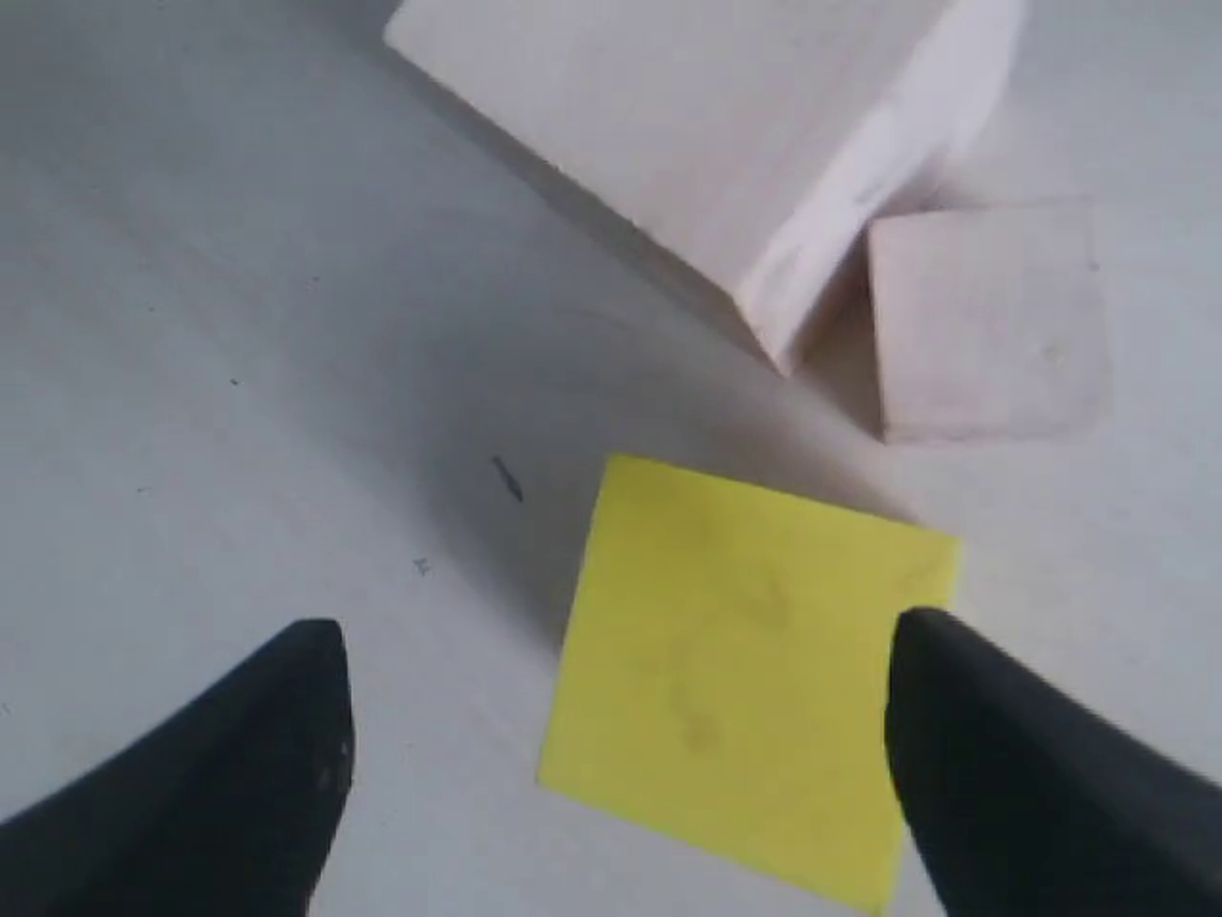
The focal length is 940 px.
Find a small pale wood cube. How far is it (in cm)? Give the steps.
Location: (990, 333)
Endpoints: (980, 210), (1000, 439)
Span in the image = sqrt((1000 - 980)^2 + (439 - 210)^2) = 230 px
Real span ≈ 4.2 cm
Depth = focal length * real span / span in the image = 940 * 4.2 / 230 = 17.2 cm
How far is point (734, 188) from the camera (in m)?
0.15
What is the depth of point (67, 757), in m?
0.27
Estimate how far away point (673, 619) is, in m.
0.16
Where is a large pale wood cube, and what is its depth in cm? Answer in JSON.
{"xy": [745, 128], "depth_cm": 14.6}
